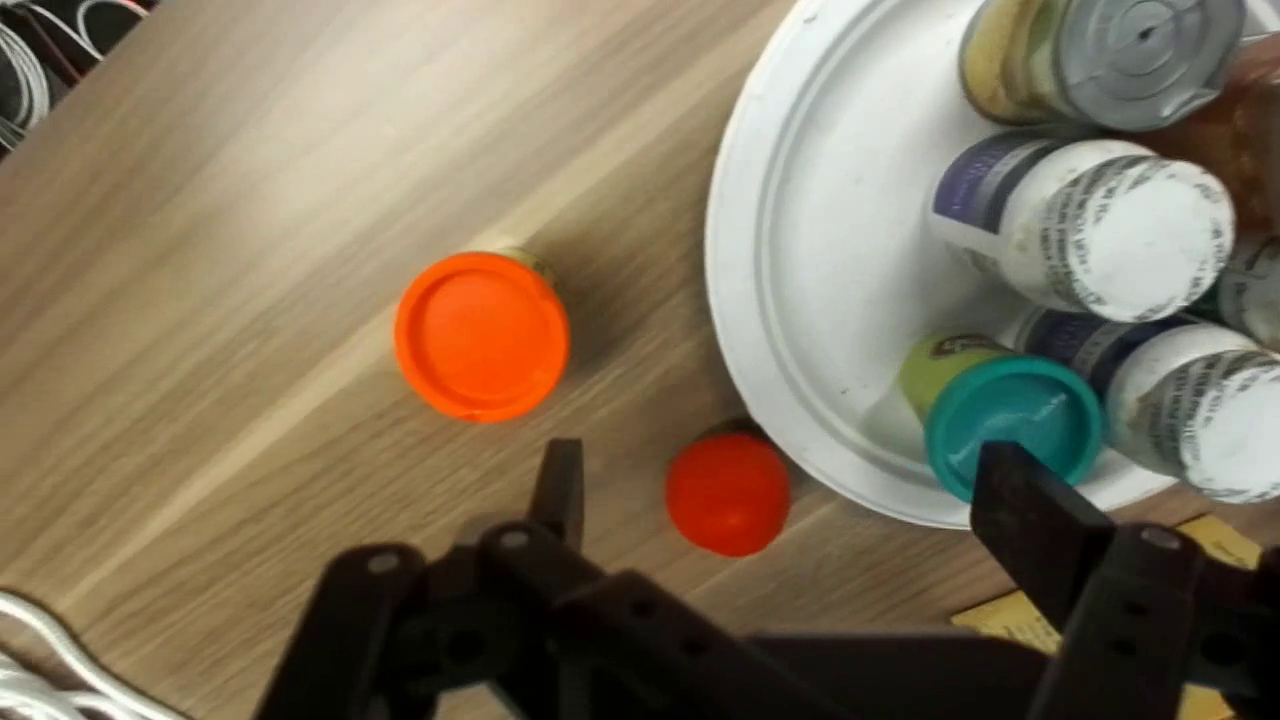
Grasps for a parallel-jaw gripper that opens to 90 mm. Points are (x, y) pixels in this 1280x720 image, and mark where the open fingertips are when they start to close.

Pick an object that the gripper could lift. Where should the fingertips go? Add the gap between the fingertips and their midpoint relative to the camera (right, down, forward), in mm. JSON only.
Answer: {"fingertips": [[405, 247], [587, 380]], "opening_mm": 73, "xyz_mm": [-47, -16, 241]}

